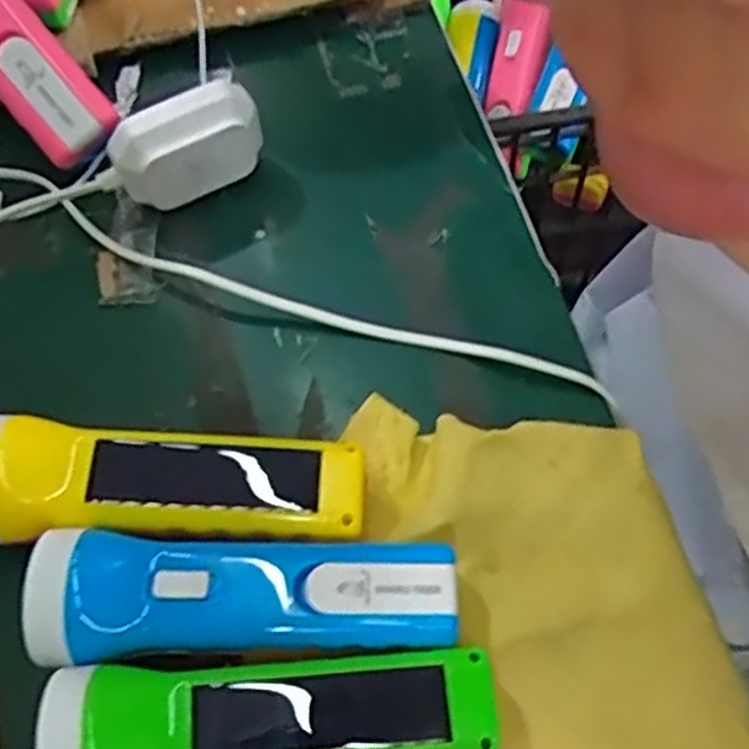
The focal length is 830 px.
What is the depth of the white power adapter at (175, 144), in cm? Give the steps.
Edges: (119, 176), (259, 114)
True span: about 7.7 cm
Span in pixels = sqrt((259 - 119)^2 + (176 - 114)^2) = 153 px
Distance = focal length * true span / span in pixels = 830 * 7.7 / 153 = 41.8 cm
